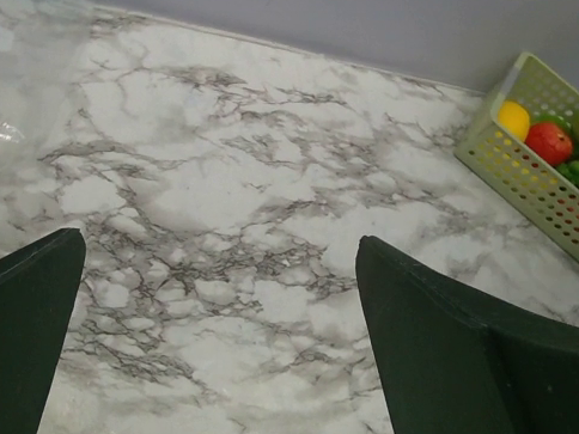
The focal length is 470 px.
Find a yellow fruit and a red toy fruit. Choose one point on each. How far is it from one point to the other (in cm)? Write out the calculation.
Yellow fruit: pixel (512, 116), depth ≈ 63.9 cm
Red toy fruit: pixel (547, 140), depth ≈ 63.8 cm
Difference across the image ≈ 5.8 cm
Depth difference = 63.9 - 63.8 = 0.1 cm
Straight-line distance = √(difference across the image² + depth difference²) = √(5.8² + 0.1²) = 5.8 cm
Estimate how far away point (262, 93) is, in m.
0.58
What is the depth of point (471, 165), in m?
0.64
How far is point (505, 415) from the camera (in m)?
0.07
